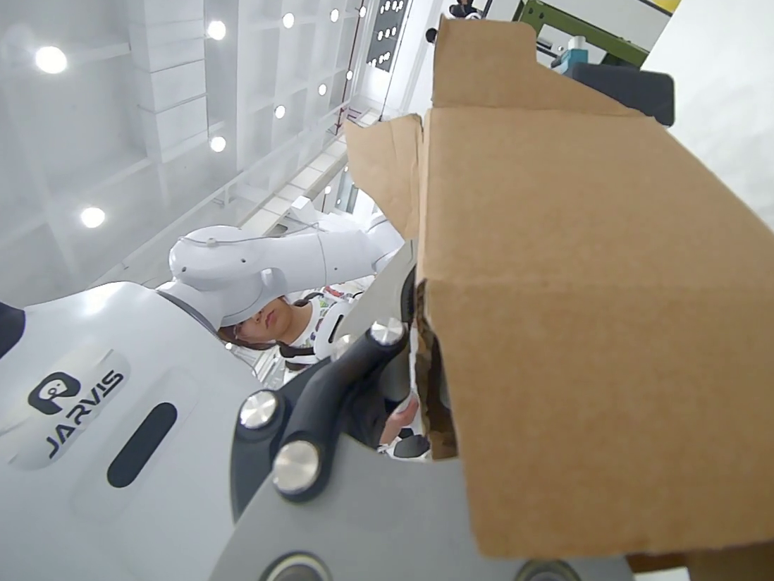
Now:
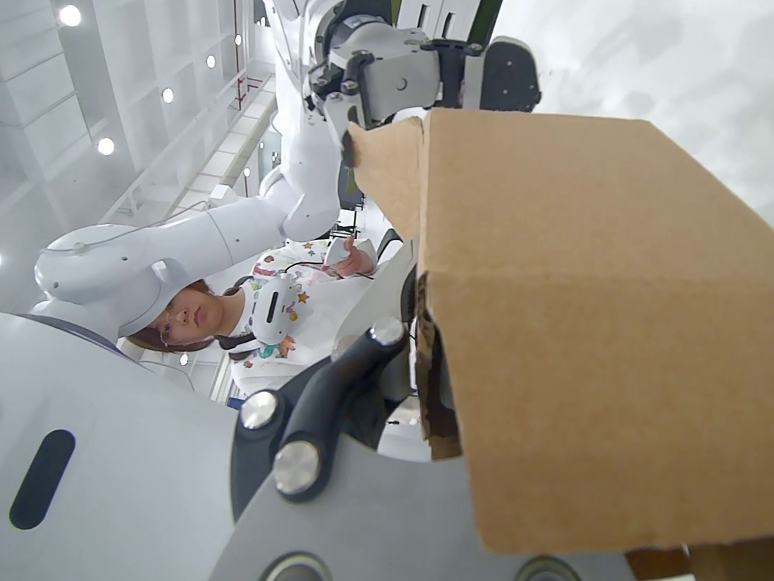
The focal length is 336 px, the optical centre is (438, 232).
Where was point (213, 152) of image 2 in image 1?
[304, 167]
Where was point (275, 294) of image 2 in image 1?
[340, 316]
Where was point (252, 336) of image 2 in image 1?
[311, 351]
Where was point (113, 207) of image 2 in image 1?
[209, 196]
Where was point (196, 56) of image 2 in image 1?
[311, 83]
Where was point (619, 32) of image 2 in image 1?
[744, 160]
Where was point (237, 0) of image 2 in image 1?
[356, 41]
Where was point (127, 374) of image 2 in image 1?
[227, 366]
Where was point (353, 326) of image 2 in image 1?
on the gripper
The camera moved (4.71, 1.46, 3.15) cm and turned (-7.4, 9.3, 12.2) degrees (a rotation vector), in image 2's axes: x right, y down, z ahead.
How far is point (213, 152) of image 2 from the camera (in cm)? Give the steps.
Same point in image 1: (304, 167)
Lens distortion: small
Corrected for the turn = (304, 167) rotated by (7.4, -9.3, -12.2) degrees = (213, 153)
Disparity in y = 153 − 152 = 1 px, too small to triangulate
Depth ≈ 562.6 cm
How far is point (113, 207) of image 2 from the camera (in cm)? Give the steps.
Same point in image 1: (209, 196)
Lens distortion: too large to triangulate
Depth ≈ 410.8 cm
